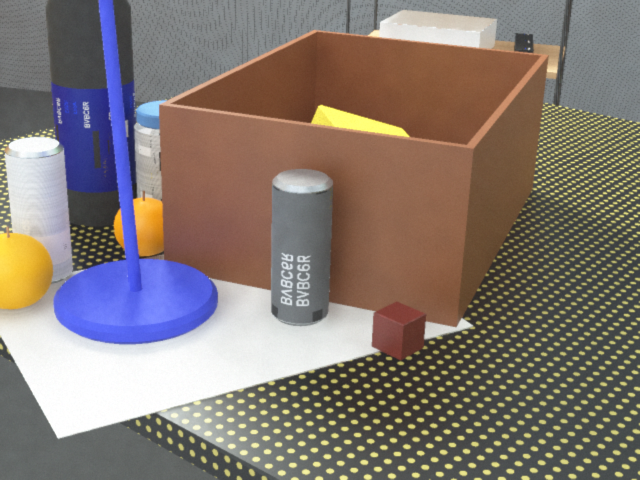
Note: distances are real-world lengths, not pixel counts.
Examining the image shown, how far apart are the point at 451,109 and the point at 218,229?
41.5 centimetres

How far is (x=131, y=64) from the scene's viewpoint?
3.474ft

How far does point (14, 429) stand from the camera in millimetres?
2081

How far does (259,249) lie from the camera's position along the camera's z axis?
942 mm

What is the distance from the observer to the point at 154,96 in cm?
442.4

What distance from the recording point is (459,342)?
0.87 meters

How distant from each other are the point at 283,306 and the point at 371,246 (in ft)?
0.32

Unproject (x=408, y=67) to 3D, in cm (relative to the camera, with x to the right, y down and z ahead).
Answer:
(11.1, -21.6, 123.4)

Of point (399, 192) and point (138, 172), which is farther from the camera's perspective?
point (138, 172)

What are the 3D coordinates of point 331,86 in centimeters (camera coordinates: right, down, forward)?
(1.5, -19.9, 128.1)

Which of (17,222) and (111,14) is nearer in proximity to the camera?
(111,14)

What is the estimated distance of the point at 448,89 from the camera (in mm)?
1226

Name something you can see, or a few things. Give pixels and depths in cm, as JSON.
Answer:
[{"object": "can", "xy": [41, 198], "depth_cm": 91.4}]

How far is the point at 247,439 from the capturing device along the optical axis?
72.8 centimetres

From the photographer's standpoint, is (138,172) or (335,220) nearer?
(335,220)

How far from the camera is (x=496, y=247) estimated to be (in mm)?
1041

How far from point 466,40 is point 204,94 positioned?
59.55 inches

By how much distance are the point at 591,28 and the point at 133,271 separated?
3.26 m
